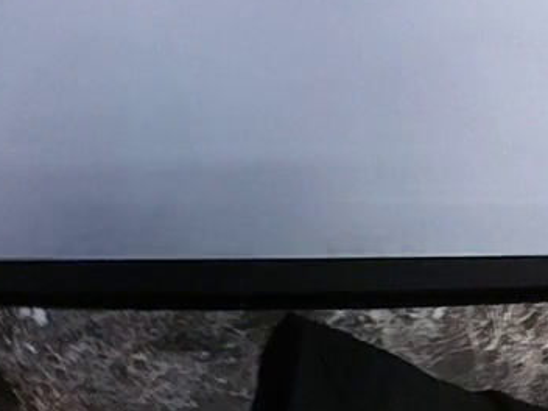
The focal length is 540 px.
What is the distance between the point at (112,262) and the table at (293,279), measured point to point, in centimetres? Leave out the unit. 9.6
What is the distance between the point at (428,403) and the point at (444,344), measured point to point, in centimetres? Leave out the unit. 3.9
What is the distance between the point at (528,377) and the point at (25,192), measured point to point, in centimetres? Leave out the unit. 25.4
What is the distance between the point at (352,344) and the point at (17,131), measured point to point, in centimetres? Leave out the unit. 16.8
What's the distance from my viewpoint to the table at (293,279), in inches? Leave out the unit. 10.5
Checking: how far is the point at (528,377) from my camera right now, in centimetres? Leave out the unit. 22.7
